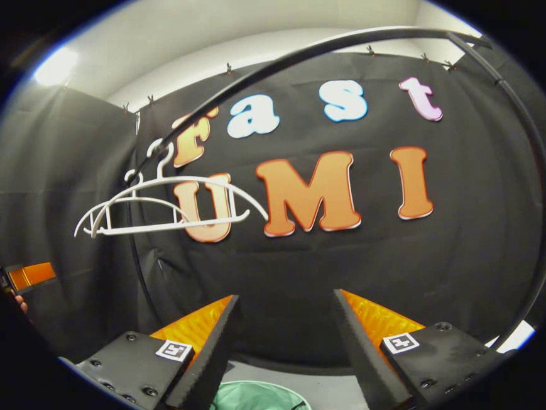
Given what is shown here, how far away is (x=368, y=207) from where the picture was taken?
675 millimetres

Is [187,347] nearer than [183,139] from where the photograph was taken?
Yes

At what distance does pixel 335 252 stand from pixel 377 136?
54.2 centimetres

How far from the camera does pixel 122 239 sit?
83.1 centimetres

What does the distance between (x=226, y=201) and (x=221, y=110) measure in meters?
0.520

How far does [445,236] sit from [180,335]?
89.3cm

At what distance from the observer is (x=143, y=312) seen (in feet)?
2.529

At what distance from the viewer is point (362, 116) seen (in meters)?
0.685

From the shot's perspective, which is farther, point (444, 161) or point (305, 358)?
point (305, 358)

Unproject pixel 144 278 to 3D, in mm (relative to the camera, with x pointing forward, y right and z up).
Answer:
(881, -717, -453)

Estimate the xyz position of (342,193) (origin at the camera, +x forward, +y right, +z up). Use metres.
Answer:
(0.702, 0.252, 0.047)

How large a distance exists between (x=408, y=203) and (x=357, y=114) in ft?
1.479

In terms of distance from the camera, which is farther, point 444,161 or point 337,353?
point 337,353

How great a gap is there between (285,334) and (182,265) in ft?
2.232

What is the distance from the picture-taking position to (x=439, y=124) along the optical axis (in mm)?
584

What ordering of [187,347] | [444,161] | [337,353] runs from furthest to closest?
[337,353] > [444,161] > [187,347]

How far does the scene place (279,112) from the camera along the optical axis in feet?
2.598

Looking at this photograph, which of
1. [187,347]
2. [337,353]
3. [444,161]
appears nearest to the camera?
[187,347]

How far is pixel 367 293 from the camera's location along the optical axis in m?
0.668

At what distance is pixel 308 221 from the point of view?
29.07 inches

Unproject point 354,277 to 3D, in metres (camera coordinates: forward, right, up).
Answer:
(0.687, 0.316, -0.316)

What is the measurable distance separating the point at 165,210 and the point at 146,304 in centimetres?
61.6

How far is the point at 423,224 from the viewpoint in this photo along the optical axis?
0.608 metres
